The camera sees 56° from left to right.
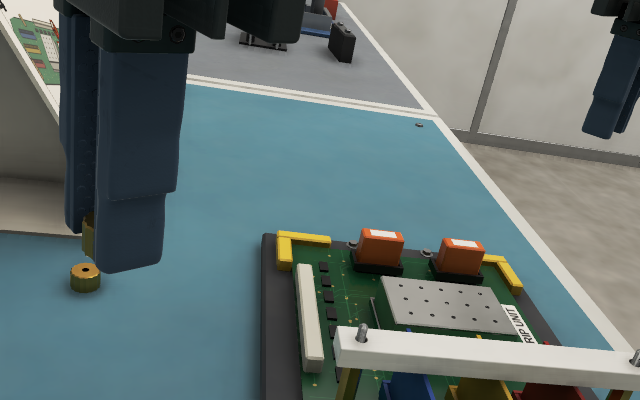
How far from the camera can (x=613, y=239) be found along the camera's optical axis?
279.2 centimetres

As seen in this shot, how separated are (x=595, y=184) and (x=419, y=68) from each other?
122.3 centimetres

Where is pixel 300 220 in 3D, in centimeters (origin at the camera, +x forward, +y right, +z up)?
(51.4, -1.7, -1.8)

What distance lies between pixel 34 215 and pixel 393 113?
553 mm

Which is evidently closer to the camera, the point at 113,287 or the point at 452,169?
the point at 113,287

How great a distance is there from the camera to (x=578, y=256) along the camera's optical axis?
2.560 m

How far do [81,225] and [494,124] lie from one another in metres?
3.732

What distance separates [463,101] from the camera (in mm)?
3637

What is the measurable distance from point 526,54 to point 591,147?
0.801 metres

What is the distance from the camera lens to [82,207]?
205 millimetres

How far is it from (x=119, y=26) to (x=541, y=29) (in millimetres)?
3741

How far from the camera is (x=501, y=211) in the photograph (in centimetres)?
61.1

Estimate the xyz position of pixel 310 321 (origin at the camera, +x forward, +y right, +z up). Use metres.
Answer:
(0.343, -0.005, -0.070)

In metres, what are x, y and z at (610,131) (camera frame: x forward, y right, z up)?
(0.441, 0.214, 0.051)

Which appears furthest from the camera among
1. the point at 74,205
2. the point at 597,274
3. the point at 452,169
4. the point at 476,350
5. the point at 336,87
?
the point at 597,274

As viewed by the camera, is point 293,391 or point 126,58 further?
point 293,391

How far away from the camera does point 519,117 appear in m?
3.714

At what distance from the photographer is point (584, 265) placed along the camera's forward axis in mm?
2492

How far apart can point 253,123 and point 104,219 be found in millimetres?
547

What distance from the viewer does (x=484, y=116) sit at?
3691mm

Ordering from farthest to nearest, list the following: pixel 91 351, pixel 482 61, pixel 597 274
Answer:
1. pixel 482 61
2. pixel 597 274
3. pixel 91 351

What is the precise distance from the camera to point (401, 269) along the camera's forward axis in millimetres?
420

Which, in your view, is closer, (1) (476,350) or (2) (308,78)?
(1) (476,350)
